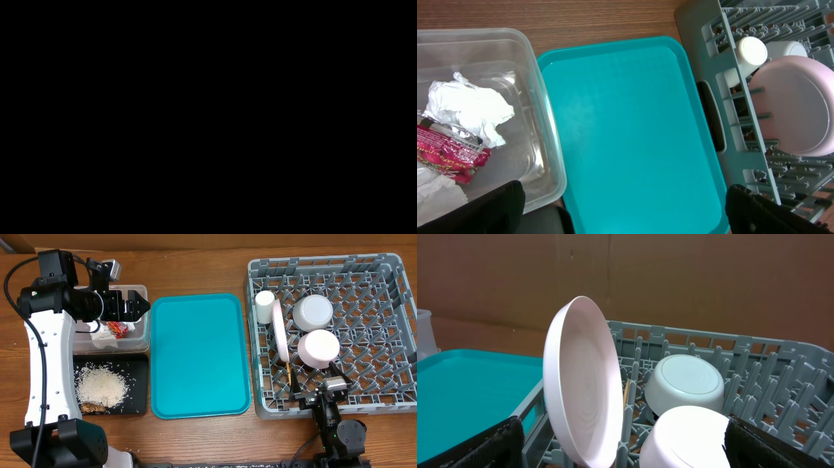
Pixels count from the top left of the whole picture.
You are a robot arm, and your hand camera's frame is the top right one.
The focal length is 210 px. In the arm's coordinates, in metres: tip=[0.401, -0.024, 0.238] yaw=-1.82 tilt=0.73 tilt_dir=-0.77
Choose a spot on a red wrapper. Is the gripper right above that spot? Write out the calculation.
Red wrapper: pixel (449, 153)
Spot straight below the gripper: (569, 168)
Error right in the image ≈ -0.120 m
Error up in the image ≈ 0.014 m
Image right, in the arm's axes = (cos(yaw), sin(yaw)) = (cos(-1.82), sin(-1.82)) = (-0.247, -0.969)
Image up, in the arm's axes = (-sin(yaw), cos(yaw)) = (0.969, -0.247)
Move = error right × image right + error up × image up = -0.120 × (-0.247, -0.969) + 0.014 × (0.969, -0.247) = (0.043, 0.113) m
Target = tip + move = (0.401, -0.024) + (0.043, 0.113) = (0.444, 0.089) m
Distance to move = √(0.043² + 0.113²) = 0.121 m
Lined up (within 0.02 m)? 0.121 ≥ 0.02, so no
